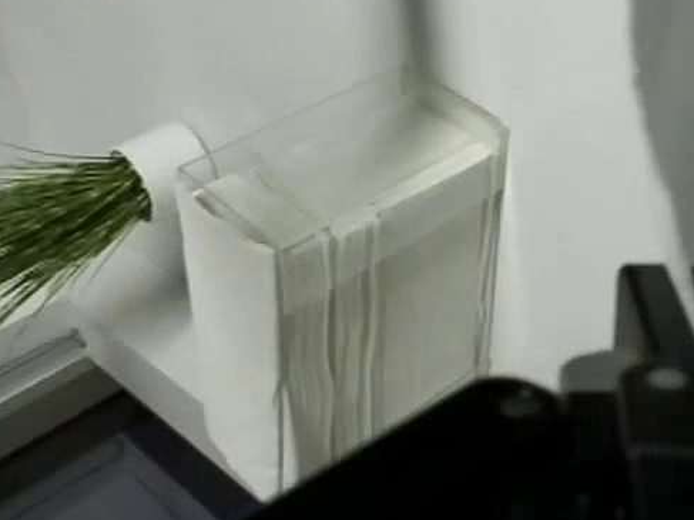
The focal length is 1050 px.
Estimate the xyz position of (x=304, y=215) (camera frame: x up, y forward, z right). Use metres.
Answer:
(0.025, 0.602, -0.023)

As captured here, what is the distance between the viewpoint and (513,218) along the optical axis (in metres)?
0.66

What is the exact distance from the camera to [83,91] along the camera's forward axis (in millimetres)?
1220

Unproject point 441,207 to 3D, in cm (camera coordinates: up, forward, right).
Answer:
(3.2, 63.5, 5.8)

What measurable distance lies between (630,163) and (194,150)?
1.843 feet

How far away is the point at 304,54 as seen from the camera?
2.564 ft

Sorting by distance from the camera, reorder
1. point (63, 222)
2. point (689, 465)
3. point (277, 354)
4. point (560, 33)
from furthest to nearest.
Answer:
1. point (63, 222)
2. point (277, 354)
3. point (560, 33)
4. point (689, 465)

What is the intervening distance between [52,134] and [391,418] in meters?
0.83

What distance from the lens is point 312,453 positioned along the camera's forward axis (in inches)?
27.20

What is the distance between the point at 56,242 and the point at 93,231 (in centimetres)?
3.6

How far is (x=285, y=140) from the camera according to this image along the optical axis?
0.65 metres

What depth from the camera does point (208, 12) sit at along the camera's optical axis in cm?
87.6

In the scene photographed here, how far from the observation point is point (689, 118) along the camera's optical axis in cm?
49.2

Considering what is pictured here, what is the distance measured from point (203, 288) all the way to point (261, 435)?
10.5cm

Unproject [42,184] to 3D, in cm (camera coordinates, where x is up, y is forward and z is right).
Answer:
(6.8, 96.7, -26.7)

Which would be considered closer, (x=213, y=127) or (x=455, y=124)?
(x=455, y=124)

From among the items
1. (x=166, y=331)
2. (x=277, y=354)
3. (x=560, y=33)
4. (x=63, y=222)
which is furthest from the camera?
(x=166, y=331)

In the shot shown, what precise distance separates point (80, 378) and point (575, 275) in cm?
83.9

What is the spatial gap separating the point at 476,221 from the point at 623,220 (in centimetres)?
12.1

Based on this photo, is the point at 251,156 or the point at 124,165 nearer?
the point at 251,156

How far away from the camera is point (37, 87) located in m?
1.34

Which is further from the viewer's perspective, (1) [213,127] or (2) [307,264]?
(1) [213,127]

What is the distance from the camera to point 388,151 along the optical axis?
2.109 ft
